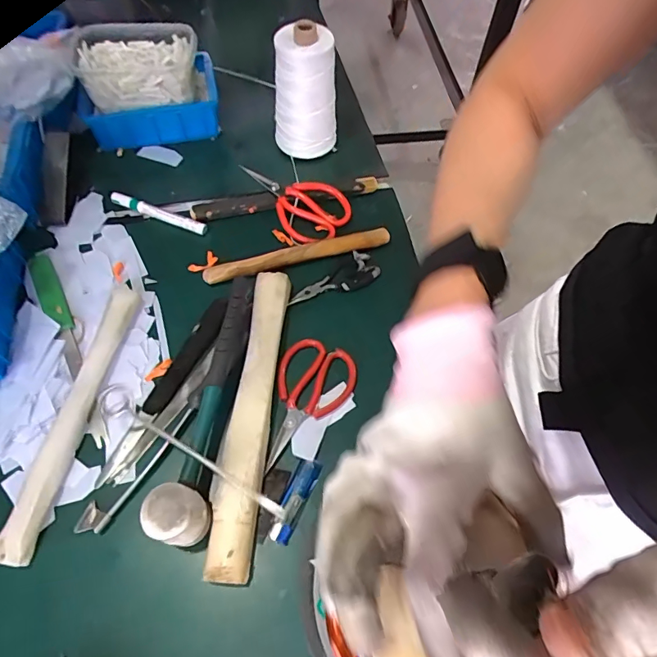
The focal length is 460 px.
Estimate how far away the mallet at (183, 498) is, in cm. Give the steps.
Endpoints: (238, 277), (185, 548)
True size: about 29.3 cm
Size in pixels = sqrt((238 - 185)^2 + (548 - 277)^2) = 276 px
Distance from the camera = focal length * true size / size in pixels = 460 * 29.3 / 276 = 48.8 cm
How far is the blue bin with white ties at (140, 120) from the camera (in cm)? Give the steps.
Endpoints: (78, 93), (218, 92)
True size: about 20.7 cm
Size in pixels = sqrt((218 - 78)^2 + (93 - 92)^2) = 140 px
Distance from the camera = focal length * true size / size in pixels = 460 * 20.7 / 140 = 68.0 cm
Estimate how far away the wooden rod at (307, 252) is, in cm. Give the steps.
Endpoints: (202, 277), (390, 234)
True size: about 25.4 cm
Size in pixels = sqrt((390 - 202)^2 + (277 - 234)^2) = 193 px
Distance from the camera = focal length * true size / size in pixels = 460 * 25.4 / 193 = 60.5 cm
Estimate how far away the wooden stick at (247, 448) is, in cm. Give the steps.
Endpoints: (267, 273), (222, 583)
True size: about 33.9 cm
Size in pixels = sqrt((267 - 222)^2 + (583 - 273)^2) = 313 px
Distance from the camera = focal length * true size / size in pixels = 460 * 33.9 / 313 = 49.8 cm
